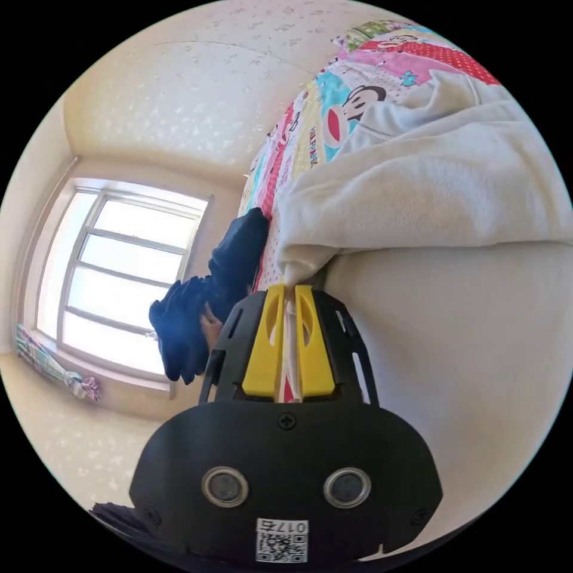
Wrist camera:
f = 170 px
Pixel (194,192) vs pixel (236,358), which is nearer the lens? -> pixel (236,358)
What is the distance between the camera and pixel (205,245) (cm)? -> 146 centimetres
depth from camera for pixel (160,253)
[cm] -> 138 centimetres
